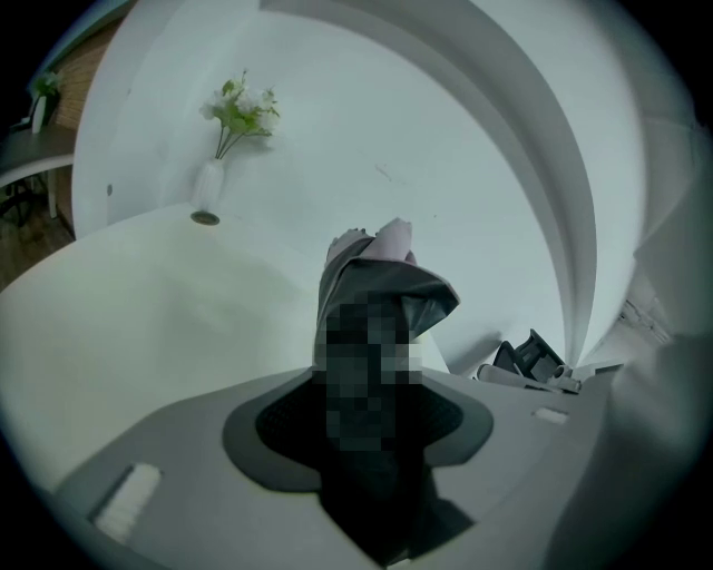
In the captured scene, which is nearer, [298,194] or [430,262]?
[298,194]

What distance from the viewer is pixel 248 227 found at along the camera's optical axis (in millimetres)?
378

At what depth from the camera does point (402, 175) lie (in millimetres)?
358

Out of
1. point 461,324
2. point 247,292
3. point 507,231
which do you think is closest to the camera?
point 247,292

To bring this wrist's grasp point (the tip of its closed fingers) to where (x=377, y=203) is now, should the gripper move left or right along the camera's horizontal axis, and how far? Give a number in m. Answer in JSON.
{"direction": "right", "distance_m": 0.043}

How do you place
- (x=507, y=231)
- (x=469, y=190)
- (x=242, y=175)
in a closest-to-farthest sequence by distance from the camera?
(x=242, y=175)
(x=469, y=190)
(x=507, y=231)

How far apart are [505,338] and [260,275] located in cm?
113.6

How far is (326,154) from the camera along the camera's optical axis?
32.5 cm

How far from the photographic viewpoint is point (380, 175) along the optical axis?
35.6cm

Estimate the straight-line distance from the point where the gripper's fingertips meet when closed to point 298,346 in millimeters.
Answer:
146

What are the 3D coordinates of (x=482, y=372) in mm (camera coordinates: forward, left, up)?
(158, -150, -105)

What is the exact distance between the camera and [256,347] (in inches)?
7.13

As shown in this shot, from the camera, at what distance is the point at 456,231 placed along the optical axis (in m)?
0.432

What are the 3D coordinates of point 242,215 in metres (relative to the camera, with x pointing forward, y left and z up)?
(0.368, 0.295, 0.177)

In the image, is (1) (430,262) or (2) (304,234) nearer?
(2) (304,234)

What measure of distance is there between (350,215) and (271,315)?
0.296 meters

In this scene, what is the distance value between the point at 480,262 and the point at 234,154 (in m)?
0.775

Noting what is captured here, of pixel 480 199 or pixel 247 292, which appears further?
pixel 480 199

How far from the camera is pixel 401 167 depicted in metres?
0.348

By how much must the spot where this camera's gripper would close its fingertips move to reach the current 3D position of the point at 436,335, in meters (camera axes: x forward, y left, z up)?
(0.528, -0.320, -0.161)

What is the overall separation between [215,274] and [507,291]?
2.968 ft

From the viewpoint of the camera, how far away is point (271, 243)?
388 mm

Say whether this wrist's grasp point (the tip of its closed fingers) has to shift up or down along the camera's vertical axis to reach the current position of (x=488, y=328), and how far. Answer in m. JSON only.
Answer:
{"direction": "down", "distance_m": 0.160}

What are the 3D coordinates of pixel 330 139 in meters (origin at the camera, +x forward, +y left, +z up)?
(0.308, 0.059, 0.326)

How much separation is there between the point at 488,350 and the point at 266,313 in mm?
1053

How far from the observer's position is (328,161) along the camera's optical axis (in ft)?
1.095

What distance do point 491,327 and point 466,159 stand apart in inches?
28.34
